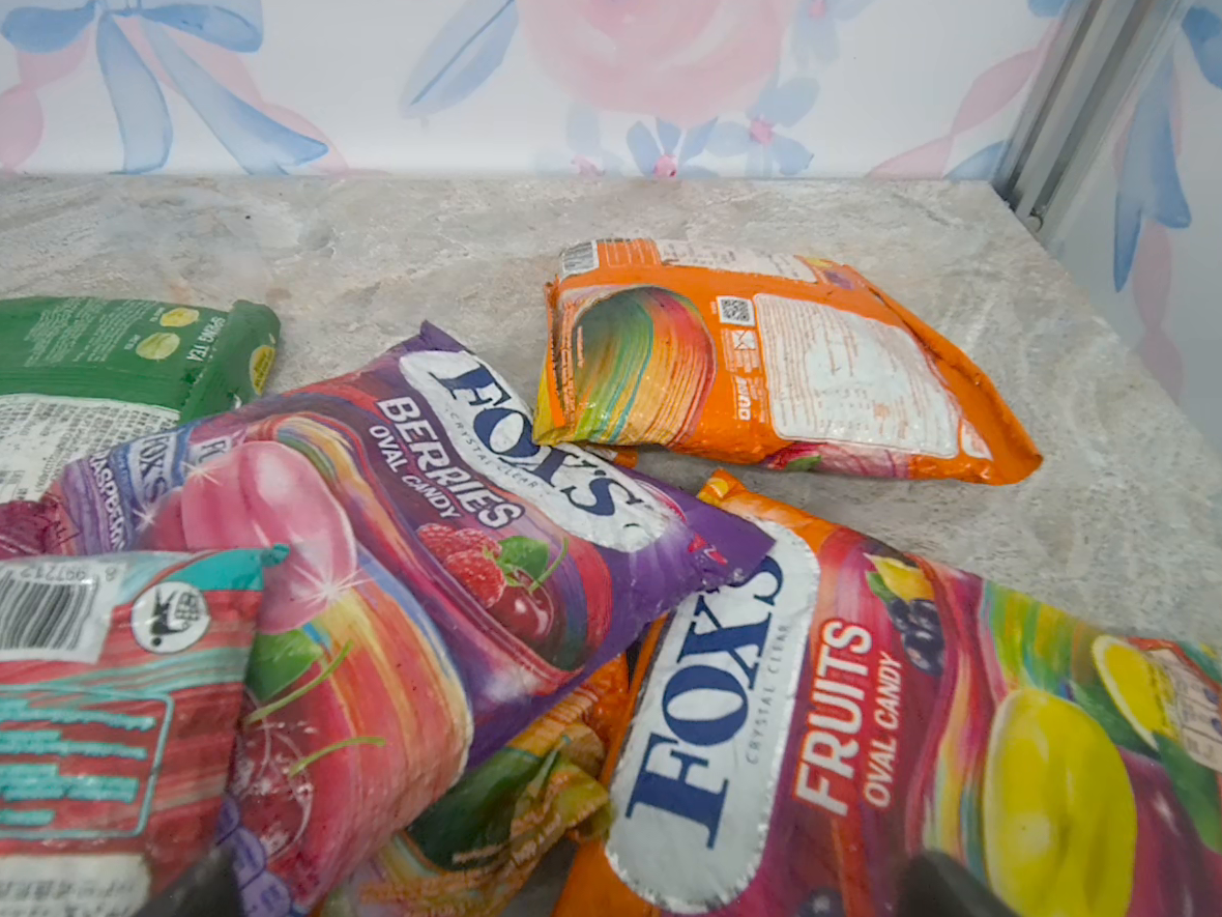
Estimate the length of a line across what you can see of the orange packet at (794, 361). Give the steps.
Real span ≈ 15.1 cm
Opposite edges: (551, 334), (993, 384)
Apparent span = √((993 − 551)² + (384 − 334)²) = 445 px
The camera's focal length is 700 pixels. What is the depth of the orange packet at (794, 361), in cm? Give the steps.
Distance from the camera = focal length × real span ÷ apparent span = 700 × 15.1 ÷ 445 = 23.8 cm
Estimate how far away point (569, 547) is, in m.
0.163
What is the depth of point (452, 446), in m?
0.191
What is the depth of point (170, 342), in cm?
24.8
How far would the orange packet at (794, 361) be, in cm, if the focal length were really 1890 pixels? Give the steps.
Distance from the camera = focal length × real span ÷ apparent span = 1890 × 15.1 ÷ 445 = 64.1 cm
